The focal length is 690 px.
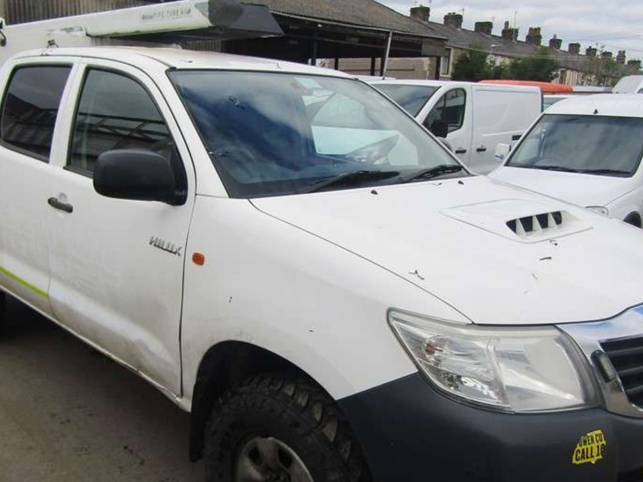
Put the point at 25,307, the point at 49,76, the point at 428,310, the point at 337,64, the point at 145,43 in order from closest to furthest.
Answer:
the point at 428,310 → the point at 49,76 → the point at 145,43 → the point at 25,307 → the point at 337,64

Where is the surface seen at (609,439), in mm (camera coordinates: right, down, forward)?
(810, 559, 1956)

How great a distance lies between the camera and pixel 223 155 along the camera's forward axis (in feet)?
9.09

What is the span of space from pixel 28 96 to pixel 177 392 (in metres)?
2.08

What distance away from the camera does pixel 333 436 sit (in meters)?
2.11

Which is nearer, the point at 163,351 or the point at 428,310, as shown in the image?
the point at 428,310

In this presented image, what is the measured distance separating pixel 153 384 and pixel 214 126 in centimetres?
115

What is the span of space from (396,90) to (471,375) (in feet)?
27.4

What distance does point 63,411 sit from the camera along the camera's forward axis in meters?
3.77

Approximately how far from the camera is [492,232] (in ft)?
8.25

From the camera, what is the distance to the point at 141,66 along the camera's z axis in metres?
3.11

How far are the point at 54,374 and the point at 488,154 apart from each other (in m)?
7.78

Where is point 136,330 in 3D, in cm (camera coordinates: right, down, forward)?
(-81, 39, 294)

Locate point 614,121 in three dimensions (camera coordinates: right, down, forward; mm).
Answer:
(3215, -1306, 7866)

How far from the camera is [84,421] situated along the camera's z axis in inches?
145

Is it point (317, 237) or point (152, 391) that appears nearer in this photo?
point (317, 237)

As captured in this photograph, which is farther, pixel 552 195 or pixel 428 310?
pixel 552 195

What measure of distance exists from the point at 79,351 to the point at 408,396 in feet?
11.0

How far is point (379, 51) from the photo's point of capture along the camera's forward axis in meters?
27.7

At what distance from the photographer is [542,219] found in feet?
9.00

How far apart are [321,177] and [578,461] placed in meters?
1.49

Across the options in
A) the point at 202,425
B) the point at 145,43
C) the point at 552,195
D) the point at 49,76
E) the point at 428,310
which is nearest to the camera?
the point at 428,310

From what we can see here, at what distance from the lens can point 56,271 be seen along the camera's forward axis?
343cm
